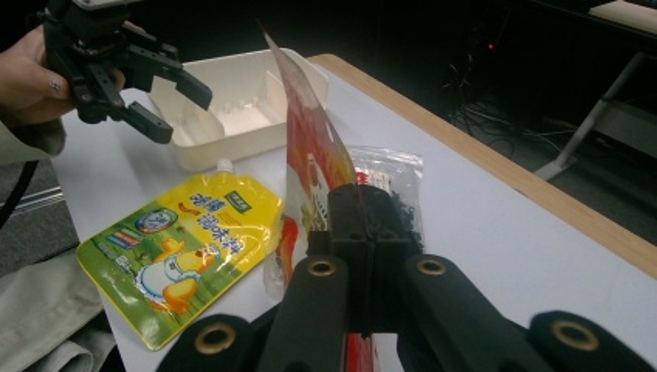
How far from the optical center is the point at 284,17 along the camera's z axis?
123.5cm

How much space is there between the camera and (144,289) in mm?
307

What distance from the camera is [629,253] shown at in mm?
449

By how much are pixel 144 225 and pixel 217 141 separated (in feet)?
0.430

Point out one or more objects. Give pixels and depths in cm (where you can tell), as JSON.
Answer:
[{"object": "yellow spouted pouch", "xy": [178, 239], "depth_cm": 34.8}, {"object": "white plastic tray", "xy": [233, 123], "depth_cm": 53.9}, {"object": "red snack bag", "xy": [310, 146]}]

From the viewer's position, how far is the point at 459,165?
1.708ft

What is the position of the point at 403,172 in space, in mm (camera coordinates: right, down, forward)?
(105, -18, 467)

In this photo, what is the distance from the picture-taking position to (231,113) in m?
0.556

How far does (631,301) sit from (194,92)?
0.528 m

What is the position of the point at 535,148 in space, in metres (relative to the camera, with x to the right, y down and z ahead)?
(1.126, -0.205, 1.817)

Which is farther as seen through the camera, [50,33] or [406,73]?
[406,73]

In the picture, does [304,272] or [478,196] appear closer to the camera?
[304,272]

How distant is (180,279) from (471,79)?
209.9cm

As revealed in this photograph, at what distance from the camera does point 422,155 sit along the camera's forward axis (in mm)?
527

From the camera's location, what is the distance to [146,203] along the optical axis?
405 millimetres

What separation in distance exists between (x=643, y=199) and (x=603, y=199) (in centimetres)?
21.1

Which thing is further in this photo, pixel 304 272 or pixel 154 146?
pixel 154 146

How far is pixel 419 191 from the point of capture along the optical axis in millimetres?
468
